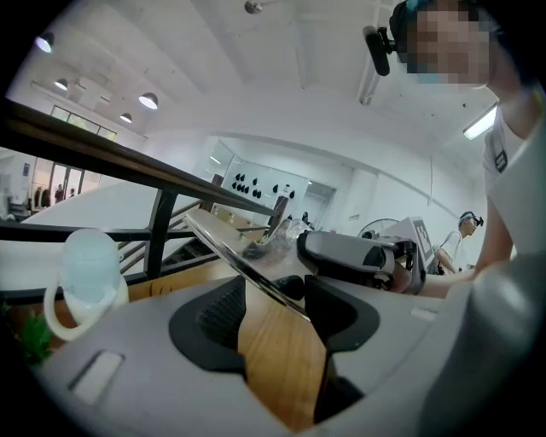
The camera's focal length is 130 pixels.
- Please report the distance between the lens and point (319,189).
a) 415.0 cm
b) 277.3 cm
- a
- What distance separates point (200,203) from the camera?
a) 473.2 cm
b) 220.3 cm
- b
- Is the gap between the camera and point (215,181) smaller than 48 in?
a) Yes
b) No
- b
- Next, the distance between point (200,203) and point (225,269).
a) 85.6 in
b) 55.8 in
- a
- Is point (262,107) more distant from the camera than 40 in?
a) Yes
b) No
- a
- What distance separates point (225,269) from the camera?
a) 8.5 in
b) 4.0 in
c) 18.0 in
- c
